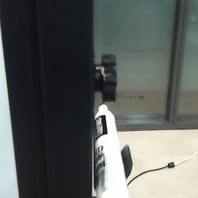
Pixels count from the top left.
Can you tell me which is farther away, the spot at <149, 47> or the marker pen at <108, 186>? The spot at <149, 47> is more distant.
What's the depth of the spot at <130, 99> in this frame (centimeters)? 183 cm.
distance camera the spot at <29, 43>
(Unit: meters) Approximately 0.12 m.
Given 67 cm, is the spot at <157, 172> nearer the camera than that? no
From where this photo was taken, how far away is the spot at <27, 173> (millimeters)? Somewhere near 148 mm.
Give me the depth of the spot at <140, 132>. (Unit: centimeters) Around 192 cm.
